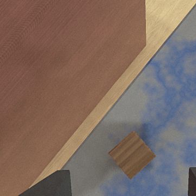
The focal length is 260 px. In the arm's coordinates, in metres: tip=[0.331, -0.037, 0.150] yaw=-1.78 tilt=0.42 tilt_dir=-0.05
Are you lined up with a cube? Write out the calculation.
Cube: at (132, 154)
Where the gripper would land: (135, 169)
Offset right in the picture ≈ -0.003 m
Offset up in the picture ≈ 0.010 m
Picture right, in the arm's axes = (cos(yaw), sin(yaw)) = (cos(-1.78), sin(-1.78)) = (-0.208, -0.978)
Picture up, in the arm's axes = (-sin(yaw), cos(yaw)) = (0.978, -0.208)
Move = offset right × picture right + offset up × picture up = -0.003 × (-0.208, -0.978) + 0.010 × (0.978, -0.208) = (0.010, 0.001) m
New position = tip + move = (0.331, -0.037) + (0.010, 0.001) = (0.341, -0.036) m
Distance to move = √(0.010² + 0.001²) = 0.010 m
Lined up (within 0.02 m)? 0.010 < 0.02, so yes
